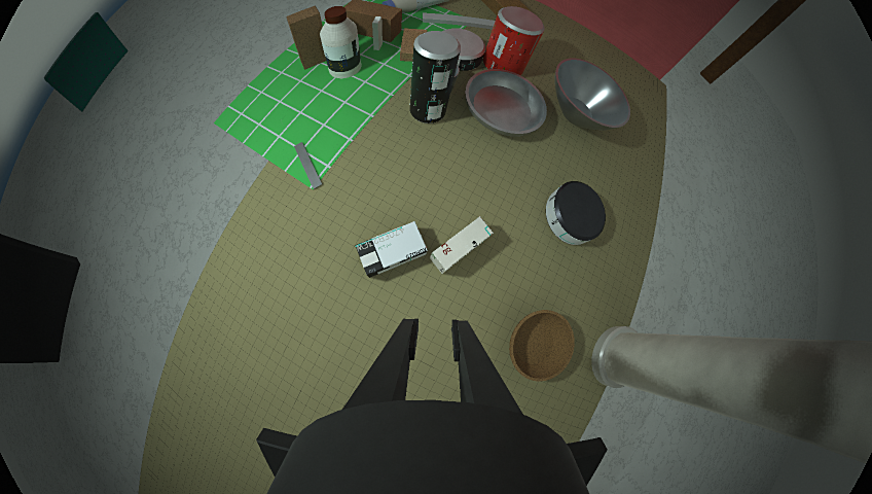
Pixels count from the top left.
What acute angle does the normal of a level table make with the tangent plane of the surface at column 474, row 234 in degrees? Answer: 90
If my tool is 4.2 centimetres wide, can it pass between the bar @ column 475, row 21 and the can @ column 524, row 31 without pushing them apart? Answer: Yes.
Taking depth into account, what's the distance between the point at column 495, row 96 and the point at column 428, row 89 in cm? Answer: 14.7
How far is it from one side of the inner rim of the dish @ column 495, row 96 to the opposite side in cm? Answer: 11.8
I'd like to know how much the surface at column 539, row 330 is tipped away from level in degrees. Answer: 0
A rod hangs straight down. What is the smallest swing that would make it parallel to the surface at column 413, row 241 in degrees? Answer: 90
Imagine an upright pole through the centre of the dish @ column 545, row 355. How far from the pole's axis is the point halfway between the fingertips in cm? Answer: 15.3
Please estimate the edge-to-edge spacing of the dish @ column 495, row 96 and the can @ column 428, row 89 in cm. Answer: 2.6
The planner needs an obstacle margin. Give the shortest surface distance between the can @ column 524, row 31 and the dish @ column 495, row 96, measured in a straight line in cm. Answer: 0.6
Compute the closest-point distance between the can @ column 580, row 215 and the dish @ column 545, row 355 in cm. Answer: 9.9
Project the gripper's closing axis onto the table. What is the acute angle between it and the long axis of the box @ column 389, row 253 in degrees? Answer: 25
